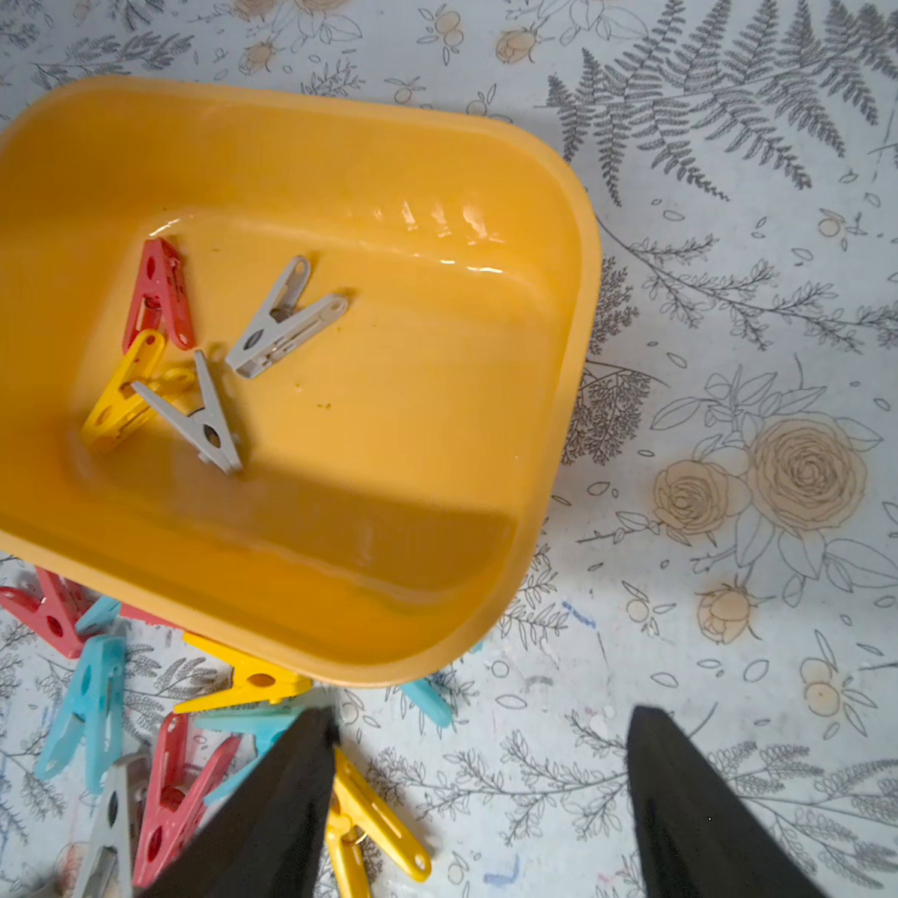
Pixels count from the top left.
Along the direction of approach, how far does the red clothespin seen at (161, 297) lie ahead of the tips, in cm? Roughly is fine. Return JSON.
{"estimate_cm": 18}
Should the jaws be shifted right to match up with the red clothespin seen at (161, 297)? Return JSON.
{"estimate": false}
